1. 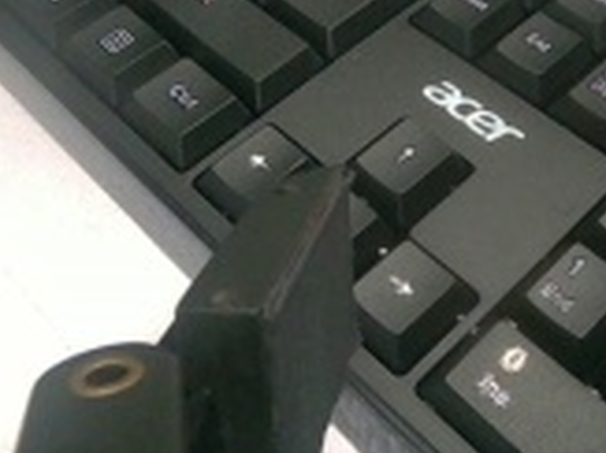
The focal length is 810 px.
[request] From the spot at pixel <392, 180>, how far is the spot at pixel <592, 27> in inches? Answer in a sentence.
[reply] The distance is about 2.1 inches.
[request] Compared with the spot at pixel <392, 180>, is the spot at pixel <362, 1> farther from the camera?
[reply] yes
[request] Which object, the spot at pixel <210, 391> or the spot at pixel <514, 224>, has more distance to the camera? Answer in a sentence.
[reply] The spot at pixel <514, 224> is more distant.
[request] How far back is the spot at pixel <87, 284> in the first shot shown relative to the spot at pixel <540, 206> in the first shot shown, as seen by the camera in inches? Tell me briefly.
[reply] 1.2 inches farther.
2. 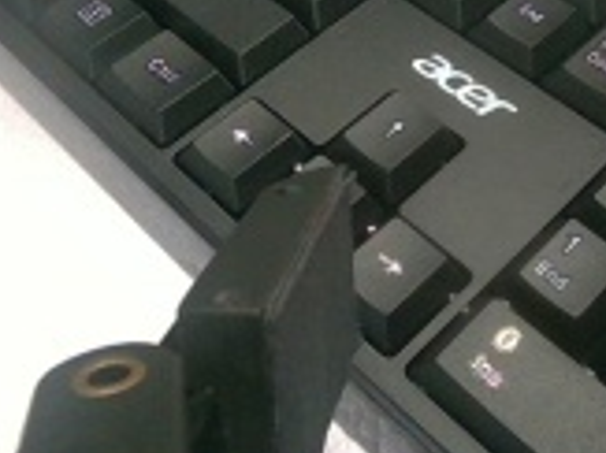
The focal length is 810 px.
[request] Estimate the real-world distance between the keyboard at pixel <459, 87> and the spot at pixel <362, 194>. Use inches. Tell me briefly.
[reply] approx 1.2 inches
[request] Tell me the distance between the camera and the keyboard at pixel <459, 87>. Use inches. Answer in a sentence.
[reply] That's 5.9 inches.
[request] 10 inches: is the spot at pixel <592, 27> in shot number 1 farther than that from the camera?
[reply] no
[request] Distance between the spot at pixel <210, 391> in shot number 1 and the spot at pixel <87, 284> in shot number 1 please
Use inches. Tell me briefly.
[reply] Somewhere around 4.0 inches.
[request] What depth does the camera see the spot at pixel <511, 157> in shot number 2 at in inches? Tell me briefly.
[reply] About 5.5 inches.
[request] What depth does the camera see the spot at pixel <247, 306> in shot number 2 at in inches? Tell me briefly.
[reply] Roughly 2.9 inches from the viewpoint.
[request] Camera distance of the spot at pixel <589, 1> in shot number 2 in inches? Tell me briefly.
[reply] About 5.9 inches from the camera.
